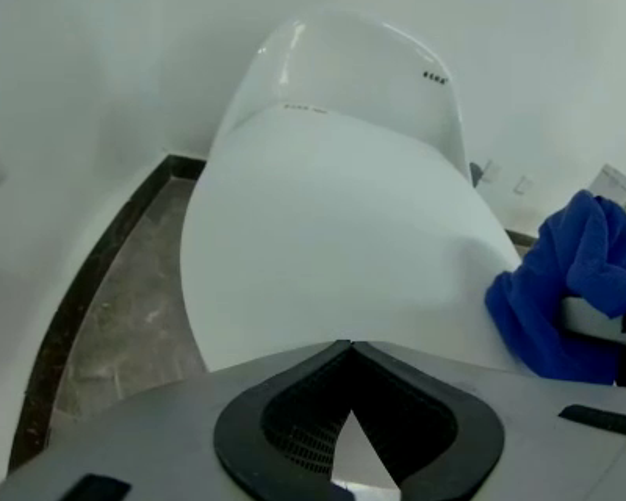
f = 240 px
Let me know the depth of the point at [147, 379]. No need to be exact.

approximately 45 centimetres

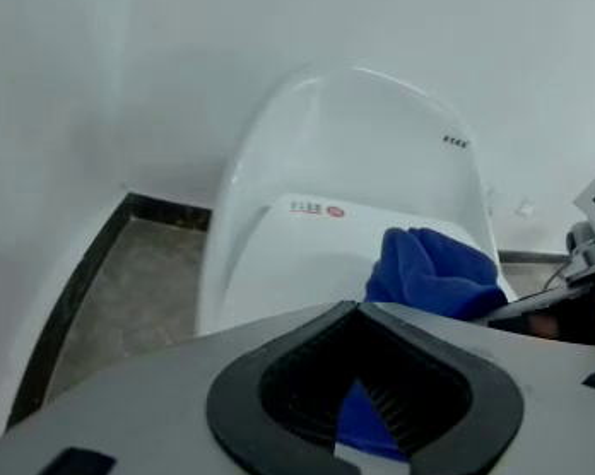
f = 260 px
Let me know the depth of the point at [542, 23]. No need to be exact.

approximately 37 centimetres

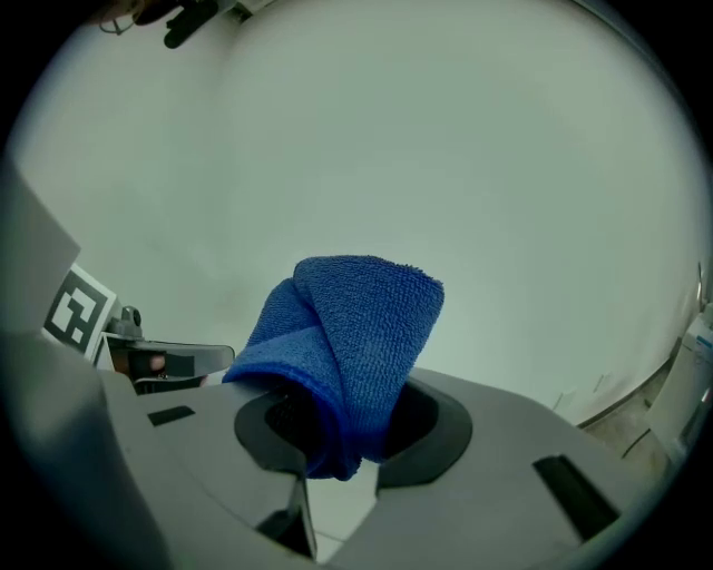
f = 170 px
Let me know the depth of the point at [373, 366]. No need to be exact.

approximately 7 centimetres

